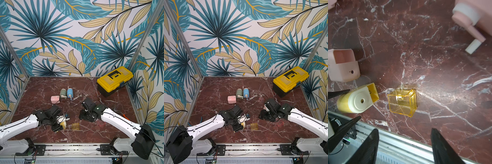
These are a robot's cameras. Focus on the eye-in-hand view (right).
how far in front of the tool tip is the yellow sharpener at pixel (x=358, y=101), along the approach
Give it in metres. 0.097
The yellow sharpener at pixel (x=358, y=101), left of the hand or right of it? left
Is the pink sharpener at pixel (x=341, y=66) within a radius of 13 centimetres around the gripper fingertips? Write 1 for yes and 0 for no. 0
